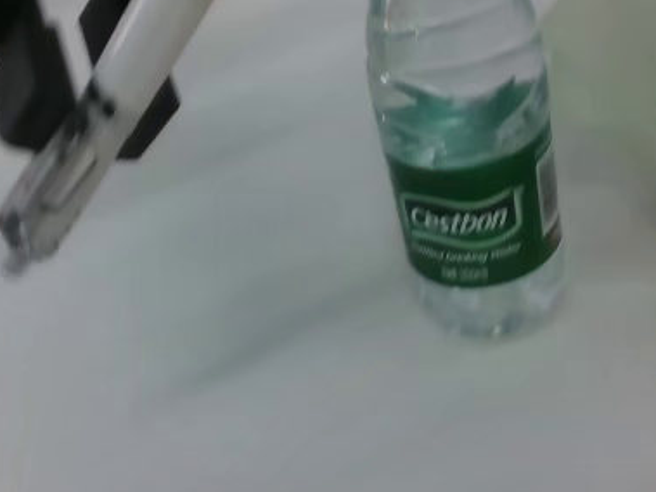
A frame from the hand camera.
Weighing the point at (328, 378) against the point at (300, 42) for camera distance, the nearer is the point at (328, 378).
Going straight from the point at (300, 42) to the point at (502, 120) covers 318 millimeters.
Between the point at (244, 437) and the point at (315, 92), the object deeper in the scene is the point at (315, 92).
Of the point at (502, 120) and the point at (431, 321), the camera is closer to the point at (502, 120).
